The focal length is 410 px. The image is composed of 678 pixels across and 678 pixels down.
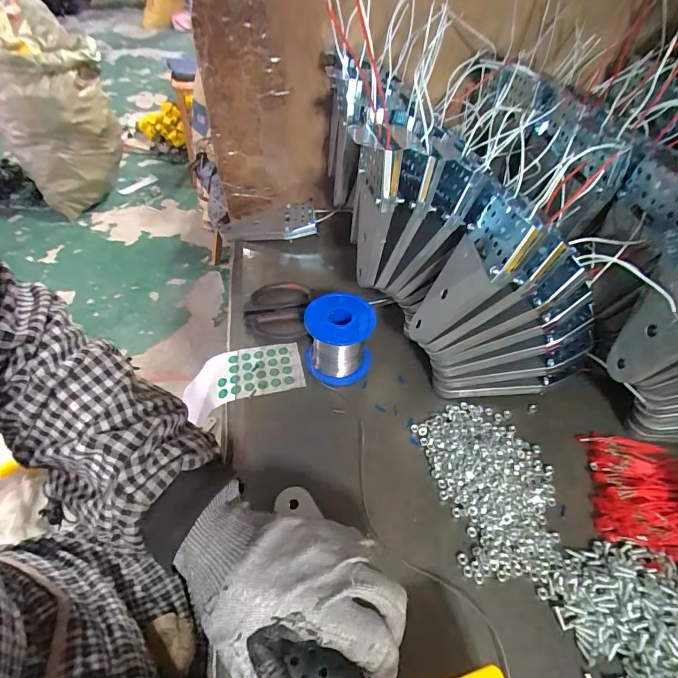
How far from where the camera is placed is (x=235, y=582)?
0.227 m

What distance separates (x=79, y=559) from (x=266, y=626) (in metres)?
0.279

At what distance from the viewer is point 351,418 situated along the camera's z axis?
37.5 centimetres

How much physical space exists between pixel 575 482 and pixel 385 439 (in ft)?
0.536

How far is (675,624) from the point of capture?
0.858ft

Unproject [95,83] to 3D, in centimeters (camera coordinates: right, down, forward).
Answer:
(-130.0, -136.6, 218.6)

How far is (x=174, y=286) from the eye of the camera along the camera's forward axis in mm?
1808

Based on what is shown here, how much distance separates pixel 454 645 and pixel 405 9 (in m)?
0.520

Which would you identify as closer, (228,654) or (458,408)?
(228,654)

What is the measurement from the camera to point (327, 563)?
0.232 metres

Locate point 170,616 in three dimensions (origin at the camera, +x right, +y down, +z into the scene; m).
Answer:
(-0.156, 0.258, 0.380)

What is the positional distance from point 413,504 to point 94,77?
283.1cm

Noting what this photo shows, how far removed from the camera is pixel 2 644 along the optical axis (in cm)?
18.5

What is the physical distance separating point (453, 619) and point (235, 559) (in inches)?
6.02

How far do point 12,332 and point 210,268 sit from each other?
1666 mm

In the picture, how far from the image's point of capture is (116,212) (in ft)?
7.387

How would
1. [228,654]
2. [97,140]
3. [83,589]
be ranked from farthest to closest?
[97,140] > [83,589] > [228,654]

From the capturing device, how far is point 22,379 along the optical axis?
0.910ft

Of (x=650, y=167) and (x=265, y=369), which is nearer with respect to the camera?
(x=650, y=167)

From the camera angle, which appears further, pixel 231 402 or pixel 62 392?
pixel 231 402

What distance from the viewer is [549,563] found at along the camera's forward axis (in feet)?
0.981

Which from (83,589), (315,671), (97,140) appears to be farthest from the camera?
(97,140)

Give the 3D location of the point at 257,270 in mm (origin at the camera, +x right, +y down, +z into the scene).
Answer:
(-106, -90, 532)
